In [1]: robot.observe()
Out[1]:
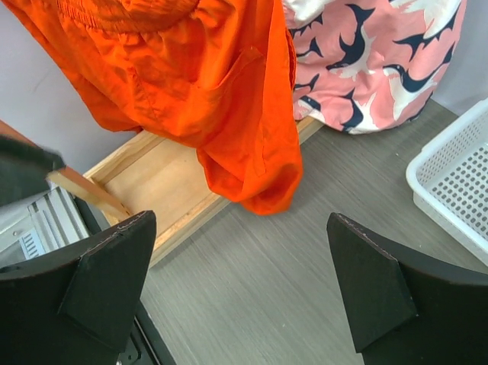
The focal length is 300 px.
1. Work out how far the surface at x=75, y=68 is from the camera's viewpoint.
43.5 cm
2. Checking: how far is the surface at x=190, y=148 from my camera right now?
65.1 cm
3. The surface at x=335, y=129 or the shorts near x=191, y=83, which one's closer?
the shorts near x=191, y=83
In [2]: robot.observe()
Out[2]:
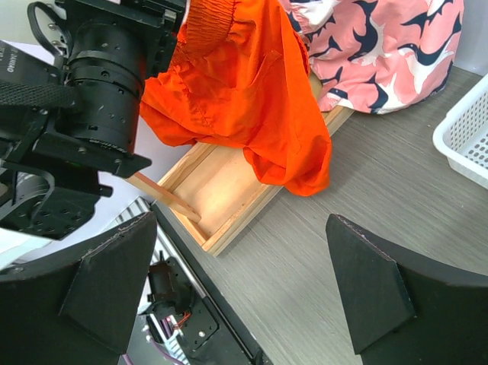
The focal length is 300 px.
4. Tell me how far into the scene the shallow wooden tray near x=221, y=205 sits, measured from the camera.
70.3 cm
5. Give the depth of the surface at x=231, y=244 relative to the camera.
65.7 cm
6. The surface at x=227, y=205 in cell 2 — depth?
69.7 cm
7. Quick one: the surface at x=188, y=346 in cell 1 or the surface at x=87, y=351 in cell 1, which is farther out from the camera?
the surface at x=188, y=346 in cell 1
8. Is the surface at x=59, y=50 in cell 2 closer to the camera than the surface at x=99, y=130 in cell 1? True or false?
true
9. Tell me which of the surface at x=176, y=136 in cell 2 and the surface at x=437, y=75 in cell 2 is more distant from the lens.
the surface at x=176, y=136 in cell 2
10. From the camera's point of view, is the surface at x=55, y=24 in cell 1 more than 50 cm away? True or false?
false
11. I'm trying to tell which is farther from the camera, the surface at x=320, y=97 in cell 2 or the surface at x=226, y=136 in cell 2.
the surface at x=320, y=97 in cell 2
